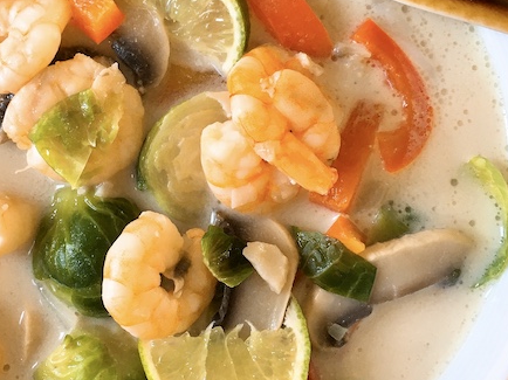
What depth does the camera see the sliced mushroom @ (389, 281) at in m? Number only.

0.381

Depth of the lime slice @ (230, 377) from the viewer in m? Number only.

0.377

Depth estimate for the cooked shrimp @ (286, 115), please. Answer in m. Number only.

0.362

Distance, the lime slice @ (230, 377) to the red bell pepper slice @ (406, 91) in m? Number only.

0.095

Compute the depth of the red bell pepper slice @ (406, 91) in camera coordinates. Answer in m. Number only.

0.386

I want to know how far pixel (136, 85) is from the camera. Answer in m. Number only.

0.385

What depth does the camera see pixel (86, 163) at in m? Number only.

0.370

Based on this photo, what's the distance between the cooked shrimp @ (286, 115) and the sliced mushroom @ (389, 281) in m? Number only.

0.059

